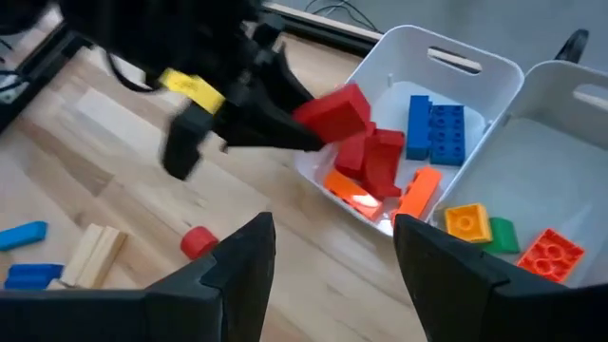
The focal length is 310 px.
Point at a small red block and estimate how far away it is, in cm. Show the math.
Pixel: (199, 241)
Edge pixels: (185, 254), (209, 230)
Size in the image = √((209 − 185)² + (254 − 230)²) = 34 px
Physical size ≈ 3.7 cm
Distance from the camera = focal length × physical size / size in the image = 310 × 3.7 / 34 = 33.7 cm
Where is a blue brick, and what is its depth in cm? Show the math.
Pixel: (419, 117)
Edge pixels: (417, 159), (422, 96)
Size in the image = √((422 − 417)² + (159 − 96)²) = 63 px
Physical size ≈ 6.8 cm
Distance from the camera = focal length × physical size / size in the image = 310 × 6.8 / 63 = 33.5 cm
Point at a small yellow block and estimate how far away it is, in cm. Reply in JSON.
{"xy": [467, 222], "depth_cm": 28.5}
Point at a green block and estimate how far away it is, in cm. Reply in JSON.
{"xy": [503, 245], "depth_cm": 27.7}
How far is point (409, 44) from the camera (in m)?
0.331
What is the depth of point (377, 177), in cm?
31.6
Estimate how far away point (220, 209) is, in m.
0.382
